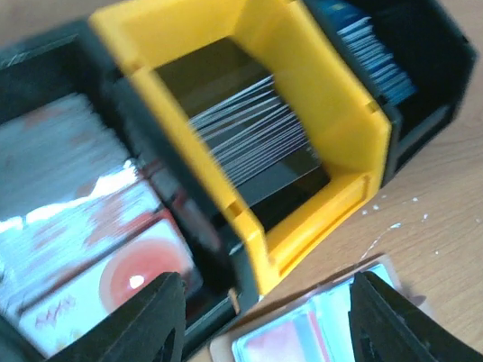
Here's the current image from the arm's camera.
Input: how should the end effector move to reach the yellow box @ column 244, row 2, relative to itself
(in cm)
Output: 1.5 left / 7.3 up / 19.7 forward
